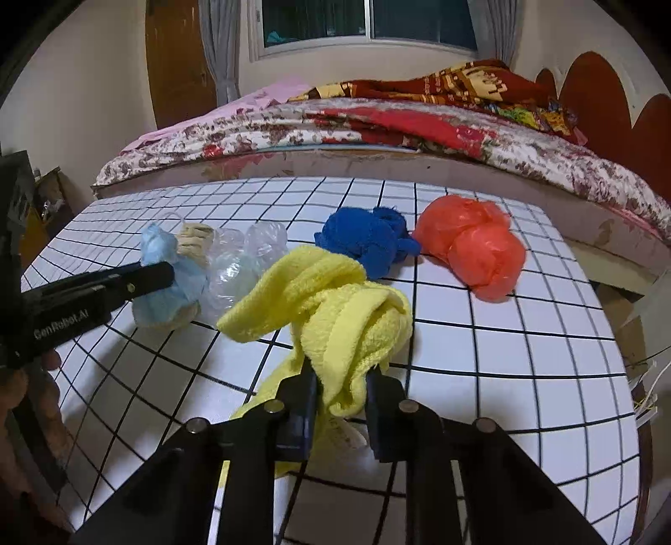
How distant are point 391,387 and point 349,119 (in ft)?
1.39

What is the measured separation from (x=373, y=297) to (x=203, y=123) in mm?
585

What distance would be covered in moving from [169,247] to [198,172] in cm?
41.3

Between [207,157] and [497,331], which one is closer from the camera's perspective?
[497,331]

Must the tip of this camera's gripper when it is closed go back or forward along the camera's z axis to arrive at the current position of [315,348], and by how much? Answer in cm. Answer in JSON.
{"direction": "back", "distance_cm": 3.2}

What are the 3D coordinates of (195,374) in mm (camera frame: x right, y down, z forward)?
(-97, 58, 150)

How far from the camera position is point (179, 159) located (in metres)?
0.44

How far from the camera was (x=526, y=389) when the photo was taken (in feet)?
0.41

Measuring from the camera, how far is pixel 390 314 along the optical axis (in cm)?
9.9

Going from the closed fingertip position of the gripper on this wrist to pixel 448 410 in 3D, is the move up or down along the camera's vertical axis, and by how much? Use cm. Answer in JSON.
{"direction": "down", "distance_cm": 3.2}

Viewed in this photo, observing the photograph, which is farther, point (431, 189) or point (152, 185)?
point (152, 185)

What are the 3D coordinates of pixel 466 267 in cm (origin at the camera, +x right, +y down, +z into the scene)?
(9.6, -1.6, 17.6)

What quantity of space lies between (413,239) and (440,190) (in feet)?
0.54

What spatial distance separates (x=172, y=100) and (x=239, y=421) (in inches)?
99.39

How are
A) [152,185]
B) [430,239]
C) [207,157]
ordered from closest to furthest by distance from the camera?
[430,239], [207,157], [152,185]

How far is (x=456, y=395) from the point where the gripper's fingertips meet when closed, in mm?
73

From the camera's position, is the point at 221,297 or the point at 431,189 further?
the point at 431,189

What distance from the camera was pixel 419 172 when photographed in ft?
1.23

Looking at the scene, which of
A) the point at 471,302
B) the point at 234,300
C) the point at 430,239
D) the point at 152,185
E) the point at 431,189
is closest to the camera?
the point at 234,300

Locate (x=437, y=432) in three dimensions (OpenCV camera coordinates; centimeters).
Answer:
(2.9, 4.1, 6.3)

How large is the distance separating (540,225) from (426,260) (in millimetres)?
208

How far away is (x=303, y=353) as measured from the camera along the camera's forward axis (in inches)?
4.36

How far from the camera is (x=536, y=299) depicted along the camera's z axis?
6.88 inches

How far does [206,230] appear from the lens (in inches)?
8.27

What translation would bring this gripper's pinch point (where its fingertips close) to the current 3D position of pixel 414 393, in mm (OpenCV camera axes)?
(43, 23, 6)

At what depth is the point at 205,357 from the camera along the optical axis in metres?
0.16

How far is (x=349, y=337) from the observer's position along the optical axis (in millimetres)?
91
